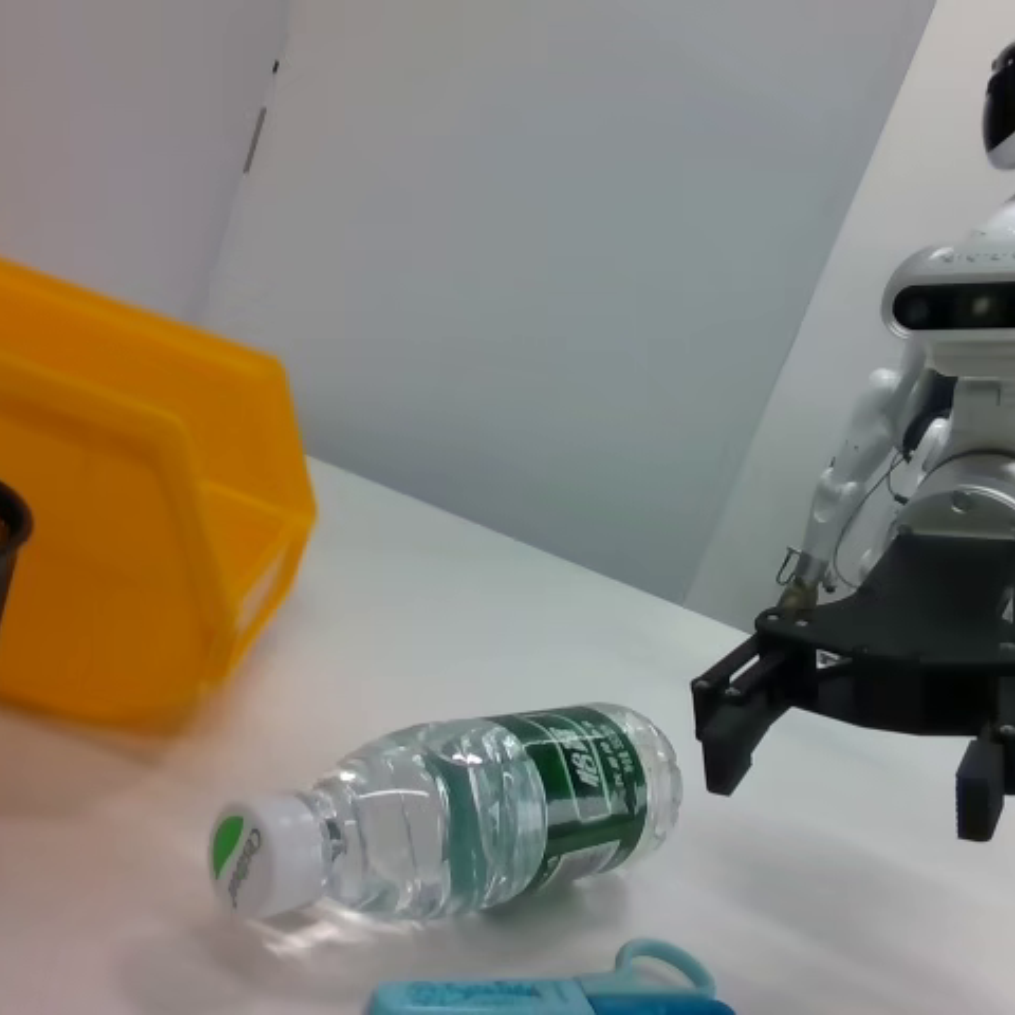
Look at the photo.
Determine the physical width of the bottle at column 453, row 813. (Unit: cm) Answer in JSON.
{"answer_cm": 5.9}
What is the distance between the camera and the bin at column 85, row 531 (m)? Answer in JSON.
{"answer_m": 0.418}
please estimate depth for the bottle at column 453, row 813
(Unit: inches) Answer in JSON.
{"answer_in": 15.2}
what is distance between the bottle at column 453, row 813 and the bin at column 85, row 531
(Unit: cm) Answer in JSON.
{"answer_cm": 15.0}
